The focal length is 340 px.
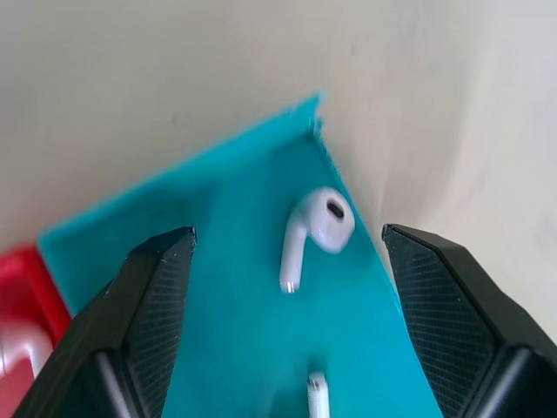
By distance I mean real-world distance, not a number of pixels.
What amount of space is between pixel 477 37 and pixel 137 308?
12.8 cm

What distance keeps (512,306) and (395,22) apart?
3.70 inches

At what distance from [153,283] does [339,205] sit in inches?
2.25

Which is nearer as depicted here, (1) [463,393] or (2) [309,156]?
(1) [463,393]

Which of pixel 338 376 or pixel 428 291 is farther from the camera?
pixel 338 376

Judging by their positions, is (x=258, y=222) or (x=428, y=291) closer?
(x=428, y=291)

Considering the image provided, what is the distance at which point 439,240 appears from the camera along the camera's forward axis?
0.079 meters

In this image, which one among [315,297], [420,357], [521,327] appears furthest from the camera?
[315,297]

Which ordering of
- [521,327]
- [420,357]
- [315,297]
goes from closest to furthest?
1. [521,327]
2. [420,357]
3. [315,297]

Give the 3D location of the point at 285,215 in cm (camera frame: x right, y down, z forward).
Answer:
(0.4, 0.2, 10.7)

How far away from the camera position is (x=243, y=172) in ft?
0.351

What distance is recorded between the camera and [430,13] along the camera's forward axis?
0.366ft

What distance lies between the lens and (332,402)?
102 mm

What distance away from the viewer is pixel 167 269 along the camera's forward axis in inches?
2.93

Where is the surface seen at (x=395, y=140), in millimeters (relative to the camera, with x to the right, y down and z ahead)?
(39, -22, 110)

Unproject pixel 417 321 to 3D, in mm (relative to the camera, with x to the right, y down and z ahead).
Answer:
(34, 27, 82)

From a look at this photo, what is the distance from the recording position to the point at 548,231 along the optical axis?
0.361ft

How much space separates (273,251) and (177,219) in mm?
31

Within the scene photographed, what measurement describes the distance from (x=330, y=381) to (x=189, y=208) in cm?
6.8

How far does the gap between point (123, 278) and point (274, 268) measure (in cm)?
4.9

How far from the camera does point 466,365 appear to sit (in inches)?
2.50

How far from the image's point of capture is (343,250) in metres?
0.108

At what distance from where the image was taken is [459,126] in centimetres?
11.1
